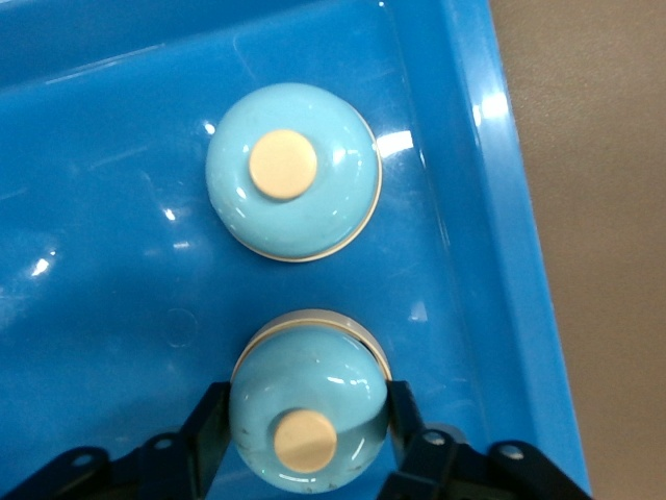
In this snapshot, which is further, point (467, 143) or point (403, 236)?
point (403, 236)

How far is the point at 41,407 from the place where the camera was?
0.168m

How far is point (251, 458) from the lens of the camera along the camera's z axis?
133 millimetres

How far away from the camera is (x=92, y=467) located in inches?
3.96

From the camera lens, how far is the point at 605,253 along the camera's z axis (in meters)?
0.161

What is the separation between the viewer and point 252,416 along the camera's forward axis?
0.130 metres

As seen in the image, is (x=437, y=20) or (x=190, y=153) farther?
(x=190, y=153)

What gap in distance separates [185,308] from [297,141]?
88mm

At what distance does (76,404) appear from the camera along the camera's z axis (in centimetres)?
16.8

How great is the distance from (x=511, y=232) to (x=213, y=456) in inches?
4.80

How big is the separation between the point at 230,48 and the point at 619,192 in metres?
0.163

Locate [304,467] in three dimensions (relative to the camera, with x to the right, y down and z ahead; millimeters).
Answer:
(-10, 67, 125)

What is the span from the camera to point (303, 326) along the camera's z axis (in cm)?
14.6

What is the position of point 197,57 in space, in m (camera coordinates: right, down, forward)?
(-0.053, -0.074, 0.154)

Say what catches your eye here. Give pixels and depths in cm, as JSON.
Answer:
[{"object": "light blue bell", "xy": [307, 401], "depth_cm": 12.7}]

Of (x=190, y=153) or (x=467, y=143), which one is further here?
(x=190, y=153)

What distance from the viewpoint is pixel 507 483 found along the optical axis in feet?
0.316

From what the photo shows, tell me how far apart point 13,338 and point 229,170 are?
124 millimetres
